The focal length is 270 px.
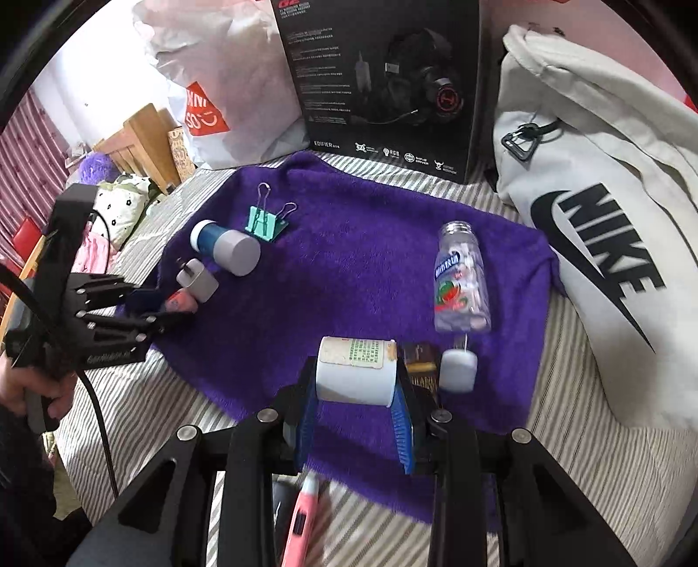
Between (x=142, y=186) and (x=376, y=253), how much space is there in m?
1.178

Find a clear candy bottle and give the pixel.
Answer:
(460, 279)

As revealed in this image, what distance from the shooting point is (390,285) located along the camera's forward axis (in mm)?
204

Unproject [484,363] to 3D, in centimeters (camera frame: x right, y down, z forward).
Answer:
(8.8, 4.5, 16.2)

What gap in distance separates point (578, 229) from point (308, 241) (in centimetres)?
22.3

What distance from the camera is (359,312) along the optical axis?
0.196m

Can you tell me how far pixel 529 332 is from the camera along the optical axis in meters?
0.143

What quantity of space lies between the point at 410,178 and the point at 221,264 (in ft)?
0.707

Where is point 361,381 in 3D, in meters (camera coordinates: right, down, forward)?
(0.003, 0.032, 0.098)

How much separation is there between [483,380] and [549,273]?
90 millimetres

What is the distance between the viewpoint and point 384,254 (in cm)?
21.8

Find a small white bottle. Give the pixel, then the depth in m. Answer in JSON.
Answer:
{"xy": [355, 370], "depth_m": 0.099}

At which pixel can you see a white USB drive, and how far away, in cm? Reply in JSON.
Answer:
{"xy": [458, 368], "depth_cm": 14.6}

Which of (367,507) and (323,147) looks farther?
(323,147)

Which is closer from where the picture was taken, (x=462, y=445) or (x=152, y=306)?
(x=462, y=445)

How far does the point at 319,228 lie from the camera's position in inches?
9.59

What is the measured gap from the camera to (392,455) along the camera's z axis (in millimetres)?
143

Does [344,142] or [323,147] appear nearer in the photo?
[344,142]

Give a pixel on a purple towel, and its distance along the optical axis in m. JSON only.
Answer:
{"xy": [357, 279], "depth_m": 0.210}

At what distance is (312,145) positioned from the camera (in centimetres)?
32.1

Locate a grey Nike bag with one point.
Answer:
[610, 244]

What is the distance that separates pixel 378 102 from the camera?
0.731 ft

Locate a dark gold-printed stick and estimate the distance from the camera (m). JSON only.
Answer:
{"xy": [421, 360], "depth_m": 0.162}
